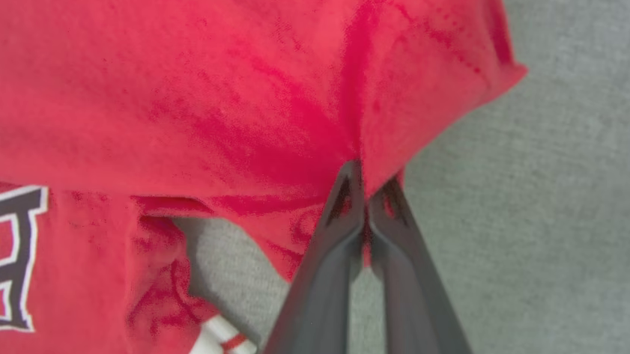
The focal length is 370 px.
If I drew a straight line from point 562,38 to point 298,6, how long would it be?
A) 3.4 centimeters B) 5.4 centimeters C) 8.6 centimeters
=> C) 8.6 centimeters
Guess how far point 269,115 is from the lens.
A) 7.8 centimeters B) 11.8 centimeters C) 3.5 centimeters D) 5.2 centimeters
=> B) 11.8 centimeters
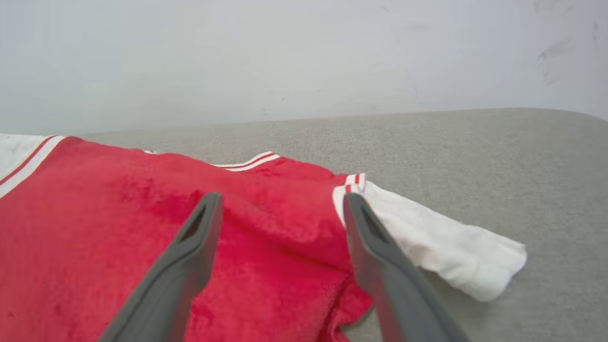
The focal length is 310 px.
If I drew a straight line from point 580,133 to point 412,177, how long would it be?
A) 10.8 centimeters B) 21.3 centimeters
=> B) 21.3 centimeters
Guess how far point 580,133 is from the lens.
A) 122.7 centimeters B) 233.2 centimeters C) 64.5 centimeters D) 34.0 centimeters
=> D) 34.0 centimeters
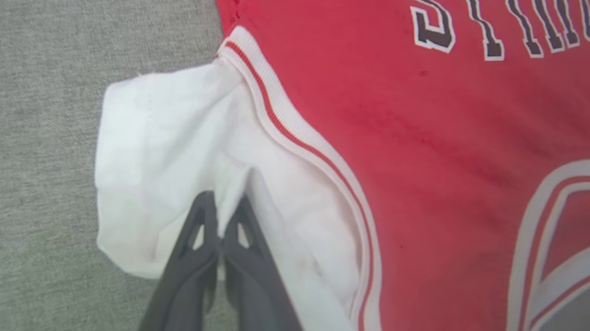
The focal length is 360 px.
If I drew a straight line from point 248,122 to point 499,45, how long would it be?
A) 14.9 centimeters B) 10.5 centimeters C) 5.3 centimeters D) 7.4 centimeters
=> A) 14.9 centimeters
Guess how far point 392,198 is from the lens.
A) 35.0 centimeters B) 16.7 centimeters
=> B) 16.7 centimeters
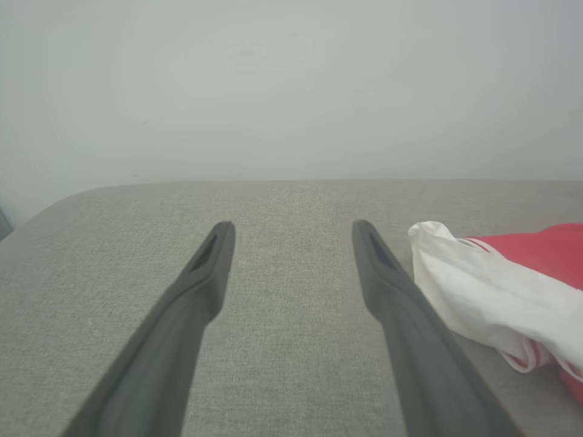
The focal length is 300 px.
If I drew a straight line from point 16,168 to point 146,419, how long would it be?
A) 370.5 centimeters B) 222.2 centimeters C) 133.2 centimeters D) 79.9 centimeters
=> D) 79.9 centimeters
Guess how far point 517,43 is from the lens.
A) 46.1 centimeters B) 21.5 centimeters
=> A) 46.1 centimeters
